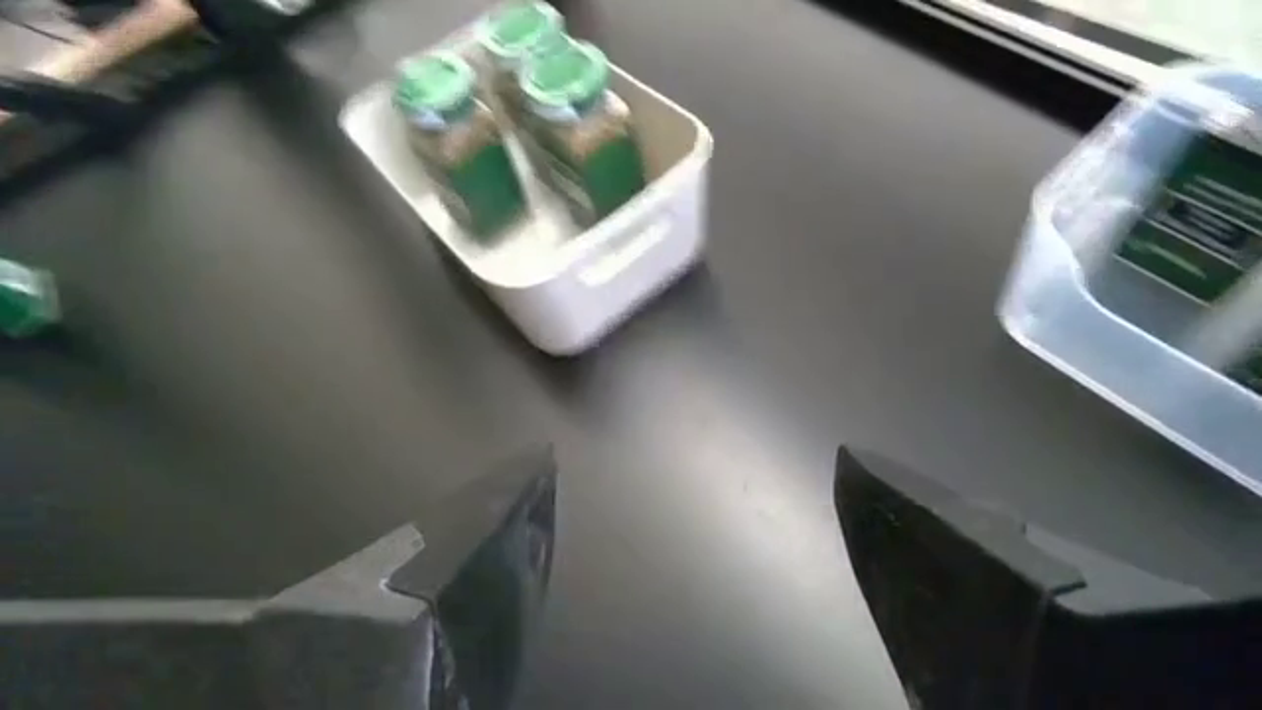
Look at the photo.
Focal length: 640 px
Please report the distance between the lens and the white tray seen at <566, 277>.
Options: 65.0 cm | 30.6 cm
30.6 cm
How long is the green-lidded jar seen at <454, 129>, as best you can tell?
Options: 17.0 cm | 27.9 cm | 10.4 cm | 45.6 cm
10.4 cm
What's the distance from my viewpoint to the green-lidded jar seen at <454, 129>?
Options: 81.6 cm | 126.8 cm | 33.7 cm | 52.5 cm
33.7 cm
